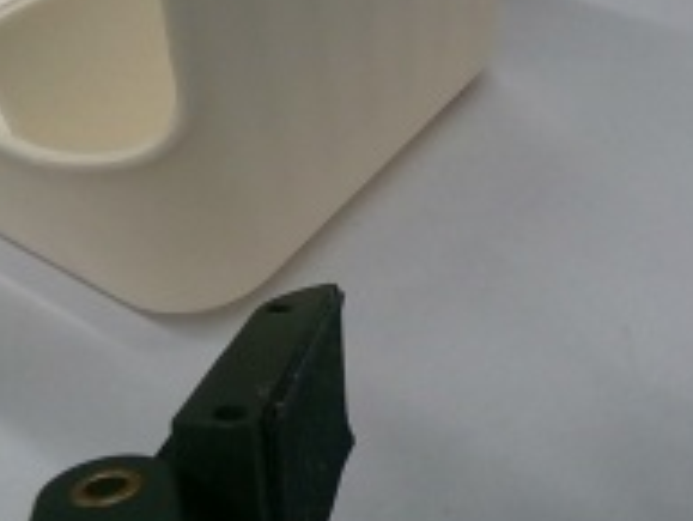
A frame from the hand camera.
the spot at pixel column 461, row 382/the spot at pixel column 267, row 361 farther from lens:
The spot at pixel column 461, row 382.
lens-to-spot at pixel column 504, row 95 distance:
22.1 centimeters.
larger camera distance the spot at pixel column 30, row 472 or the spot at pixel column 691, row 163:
The spot at pixel column 691, row 163.
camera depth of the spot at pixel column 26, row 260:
19.4 centimeters.
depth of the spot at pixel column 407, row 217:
19.2 centimeters.
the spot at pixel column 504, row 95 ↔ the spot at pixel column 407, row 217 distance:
5.6 centimeters.
